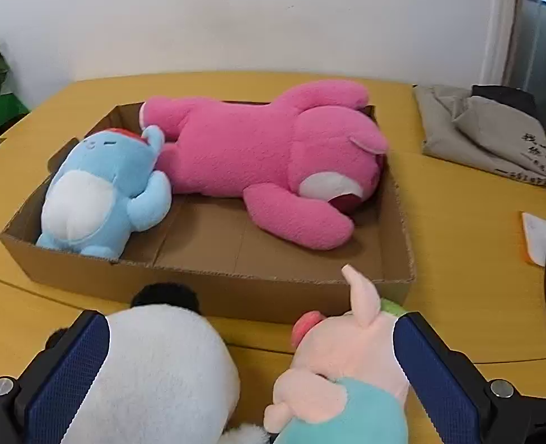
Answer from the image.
What depth does the camera see the white panda plush at (155, 414) at? A rough figure will do. Answer in a sentence. The camera sees the white panda plush at (155, 414) at a depth of 17 centimeters.
What depth does the camera see the pink plush bear at (272, 157) at? A rough figure will do. Answer in a sentence. The camera sees the pink plush bear at (272, 157) at a depth of 41 centimeters.
What depth does the camera see the grey folded bag at (486, 139) at? A rough figure will do. Answer in a sentence. The camera sees the grey folded bag at (486, 139) at a depth of 54 centimeters.
What depth does the camera see the shallow cardboard box at (256, 285) at? A rough figure will do. Answer in a sentence. The camera sees the shallow cardboard box at (256, 285) at a depth of 28 centimeters.
What depth does the camera see the blue plush at (99, 195) at? A rough figure will do. Answer in a sentence. The camera sees the blue plush at (99, 195) at a depth of 34 centimeters.
What depth does the camera see the spot at (182, 434) at? A rough figure will do. Answer in a sentence. The camera sees the spot at (182, 434) at a depth of 18 centimeters.
